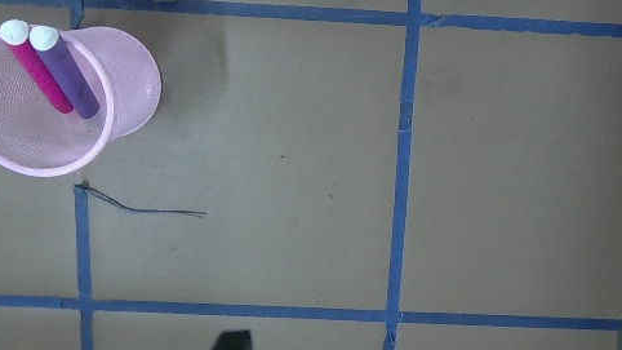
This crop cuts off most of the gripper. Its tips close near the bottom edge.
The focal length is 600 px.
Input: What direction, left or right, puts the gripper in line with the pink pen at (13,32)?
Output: left
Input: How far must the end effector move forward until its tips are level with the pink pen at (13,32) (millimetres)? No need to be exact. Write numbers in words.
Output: one hundred seventy-three millimetres
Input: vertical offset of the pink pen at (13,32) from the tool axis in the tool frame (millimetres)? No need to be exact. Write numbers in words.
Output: ninety-three millimetres up
